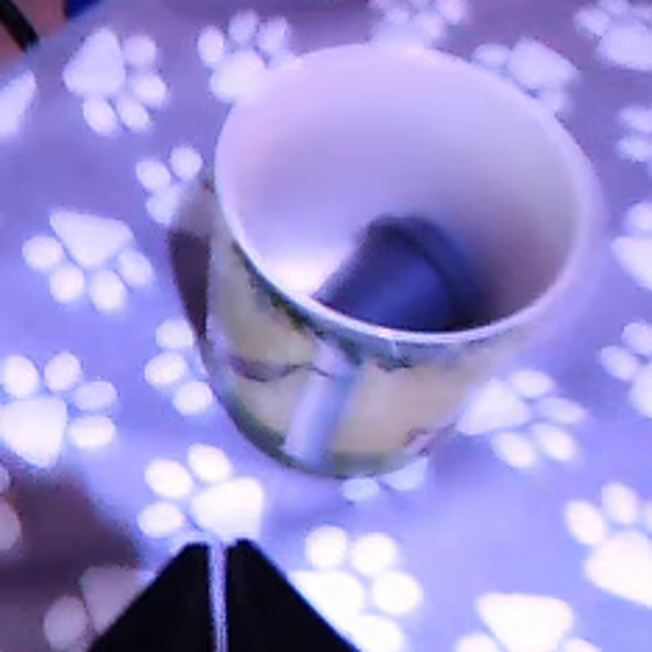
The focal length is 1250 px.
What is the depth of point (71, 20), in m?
0.368
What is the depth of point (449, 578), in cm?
30.8
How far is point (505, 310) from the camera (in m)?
0.297
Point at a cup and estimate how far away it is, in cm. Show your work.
Location: (369, 160)
Opposite edges: (222, 400), (508, 88)
Span in the image = sqrt((508 - 222)^2 + (400 - 88)^2) = 423 px
Actual span ≈ 10.2 cm
Depth = focal length * actual span / span in the image = 1250 * 10.2 / 423 = 30.1 cm
